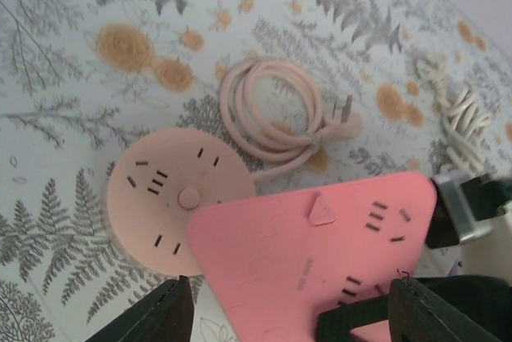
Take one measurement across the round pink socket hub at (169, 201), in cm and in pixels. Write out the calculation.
Real span ~ 9.8 cm
Opposite edges: (131, 256), (215, 137)
Apparent span = sqrt((215 - 131)**2 + (256 - 137)**2) = 146 px
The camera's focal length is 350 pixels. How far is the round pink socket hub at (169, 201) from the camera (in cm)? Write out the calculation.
Distance = focal length * real span / apparent span = 350 * 9.8 / 146 = 23.5 cm
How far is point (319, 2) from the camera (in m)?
0.401
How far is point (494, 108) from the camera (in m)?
0.553
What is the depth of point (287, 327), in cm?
16.5
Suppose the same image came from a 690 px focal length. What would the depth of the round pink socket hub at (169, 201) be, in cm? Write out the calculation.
Distance = focal length * real span / apparent span = 690 * 9.8 / 146 = 46.3 cm
